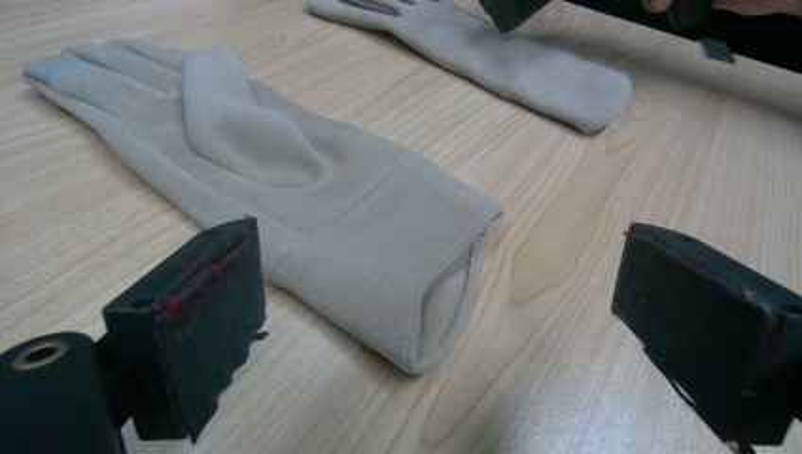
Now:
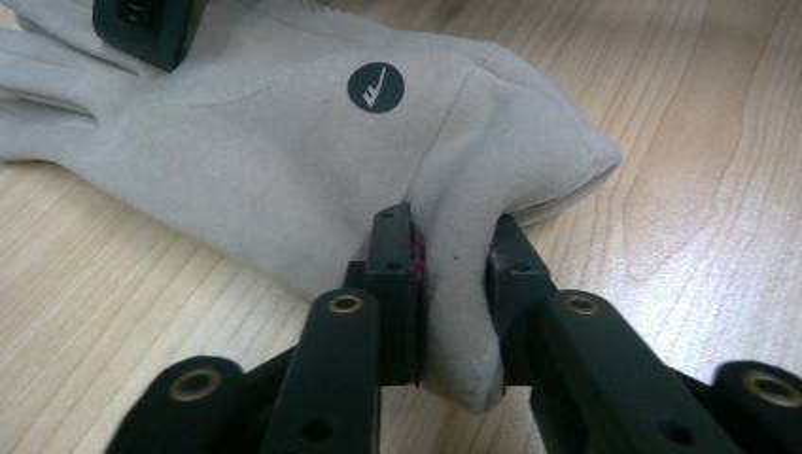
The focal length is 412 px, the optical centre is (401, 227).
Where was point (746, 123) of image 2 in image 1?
[601, 222]
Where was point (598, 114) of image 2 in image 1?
[504, 197]
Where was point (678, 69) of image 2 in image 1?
[561, 182]
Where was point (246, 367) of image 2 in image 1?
hidden
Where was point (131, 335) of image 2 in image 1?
[90, 279]
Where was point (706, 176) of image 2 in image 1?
[572, 248]
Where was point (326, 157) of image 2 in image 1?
[298, 183]
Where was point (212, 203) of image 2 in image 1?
[196, 196]
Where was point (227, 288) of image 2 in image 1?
hidden
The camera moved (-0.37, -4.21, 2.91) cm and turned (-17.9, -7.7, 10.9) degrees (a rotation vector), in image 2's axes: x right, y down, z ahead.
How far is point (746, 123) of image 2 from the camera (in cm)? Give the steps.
In image 1: (601, 222)
Lens distortion: small
Without the rotation = (601, 222) rotated by (17.9, 7.7, -10.9) degrees = (674, 32)
Shift in y = 32 - 123 = -91 px
Pixels from centre = 32 - 227 = -195 px
Depth = (focal length * move down - pixels from centre * move ahead) / shift = (412 * (-4.21) - (-195) * 2.91) / (-91) = (-1734.52 - (-567.45)) / (-91) = -1167.07 / (-91) = 12.8 cm
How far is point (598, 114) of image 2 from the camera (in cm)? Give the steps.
In image 1: (504, 197)
Lens distortion: small
Without the rotation = (504, 197) rotated by (17.9, 7.7, -10.9) degrees = (555, 28)
Shift in y = 28 - 114 = -86 px
Pixels from centre = 28 - 227 = -199 px
Depth = (focal length * move down - pixels from centre * move ahead) / shift = (412 * (-4.21) - (-199) * 2.91) / (-86) = (-1734.52 - (-579.09)) / (-86) = -1155.43 / (-86) = 13.4 cm
